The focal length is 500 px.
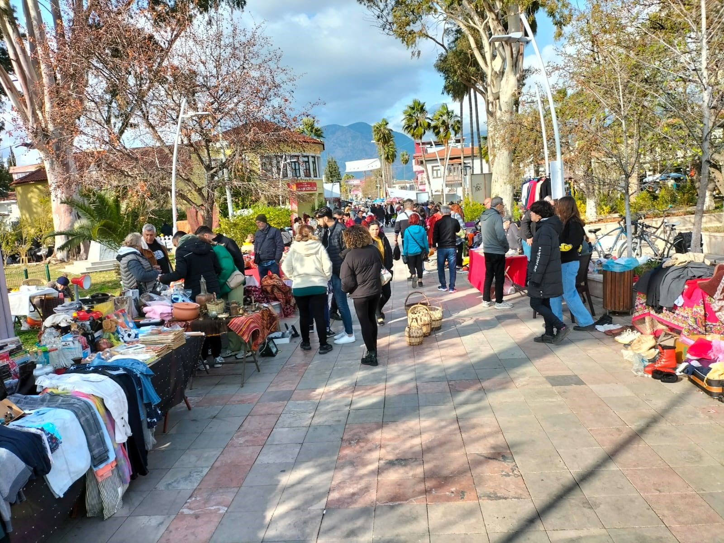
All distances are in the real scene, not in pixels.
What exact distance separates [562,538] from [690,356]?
120 inches

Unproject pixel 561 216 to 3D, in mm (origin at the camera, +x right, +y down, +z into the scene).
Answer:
(2634, -732, 6547)

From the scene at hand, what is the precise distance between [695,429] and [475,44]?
63.4ft

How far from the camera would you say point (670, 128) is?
889 cm

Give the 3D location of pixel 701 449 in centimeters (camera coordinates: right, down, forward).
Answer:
(249, 130, 363)

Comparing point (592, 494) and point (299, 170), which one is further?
point (299, 170)

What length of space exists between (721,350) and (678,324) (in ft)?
2.14

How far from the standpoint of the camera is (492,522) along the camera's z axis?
299cm

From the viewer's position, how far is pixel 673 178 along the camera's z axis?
19078 mm

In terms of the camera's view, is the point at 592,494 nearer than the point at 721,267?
Yes

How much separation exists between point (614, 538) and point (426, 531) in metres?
1.05

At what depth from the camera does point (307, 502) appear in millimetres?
3365

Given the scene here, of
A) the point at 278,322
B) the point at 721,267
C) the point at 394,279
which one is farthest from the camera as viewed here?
the point at 394,279

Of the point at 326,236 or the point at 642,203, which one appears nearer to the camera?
the point at 326,236

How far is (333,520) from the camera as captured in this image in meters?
3.15

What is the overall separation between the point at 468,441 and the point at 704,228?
13.1 metres

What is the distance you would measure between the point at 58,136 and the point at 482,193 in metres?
27.2

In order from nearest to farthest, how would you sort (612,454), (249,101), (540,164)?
(612,454), (249,101), (540,164)

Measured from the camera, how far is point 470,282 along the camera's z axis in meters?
10.6

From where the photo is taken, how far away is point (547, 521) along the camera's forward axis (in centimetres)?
296

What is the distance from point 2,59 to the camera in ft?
72.0

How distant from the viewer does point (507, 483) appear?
11.1 ft

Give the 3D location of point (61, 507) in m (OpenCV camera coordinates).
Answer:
(-1.83, 1.44, 3.02)
